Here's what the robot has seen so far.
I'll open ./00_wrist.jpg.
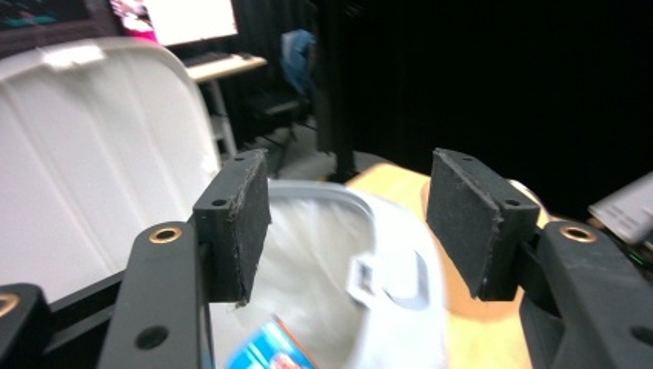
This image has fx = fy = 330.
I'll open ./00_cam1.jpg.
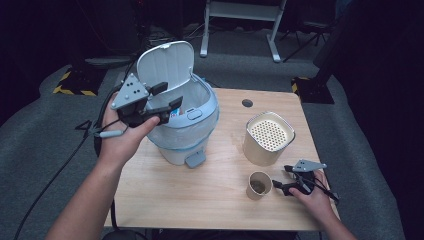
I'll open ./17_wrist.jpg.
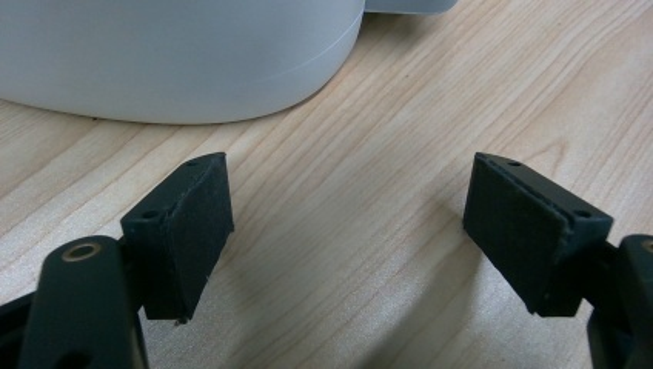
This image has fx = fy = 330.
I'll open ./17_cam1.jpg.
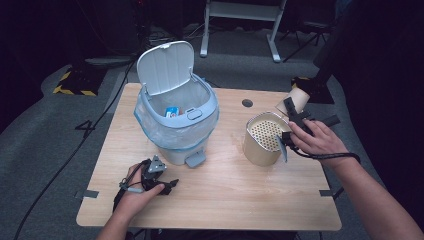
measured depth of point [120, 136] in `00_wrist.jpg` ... 181 mm
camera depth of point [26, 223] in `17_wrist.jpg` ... 100 mm
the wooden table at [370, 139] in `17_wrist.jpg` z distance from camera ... 115 mm
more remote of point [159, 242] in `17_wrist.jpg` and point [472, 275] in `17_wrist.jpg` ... point [472, 275] in `17_wrist.jpg`
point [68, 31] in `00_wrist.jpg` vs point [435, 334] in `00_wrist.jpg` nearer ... point [435, 334] in `00_wrist.jpg`
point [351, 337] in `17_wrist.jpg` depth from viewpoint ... 88 mm
